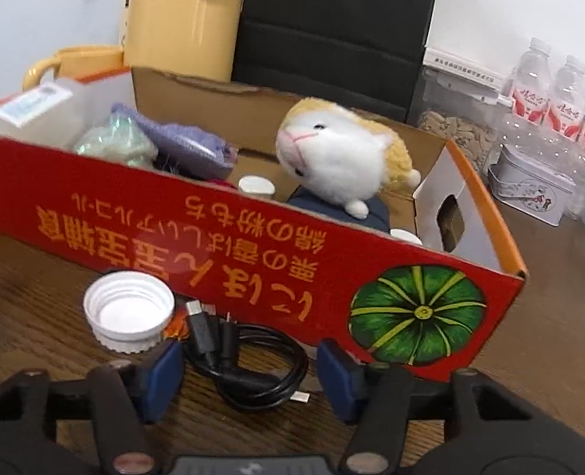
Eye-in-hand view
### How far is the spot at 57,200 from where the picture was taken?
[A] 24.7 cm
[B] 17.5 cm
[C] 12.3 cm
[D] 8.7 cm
B

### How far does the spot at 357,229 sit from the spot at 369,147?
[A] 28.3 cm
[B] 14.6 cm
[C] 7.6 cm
C

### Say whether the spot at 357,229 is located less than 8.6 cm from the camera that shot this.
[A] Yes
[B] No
B

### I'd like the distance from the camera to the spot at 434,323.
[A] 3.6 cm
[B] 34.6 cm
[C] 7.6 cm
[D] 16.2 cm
D

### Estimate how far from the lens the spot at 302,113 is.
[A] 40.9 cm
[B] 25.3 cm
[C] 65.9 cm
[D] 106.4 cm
B

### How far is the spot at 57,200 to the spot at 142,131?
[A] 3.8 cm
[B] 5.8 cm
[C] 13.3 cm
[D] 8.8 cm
D

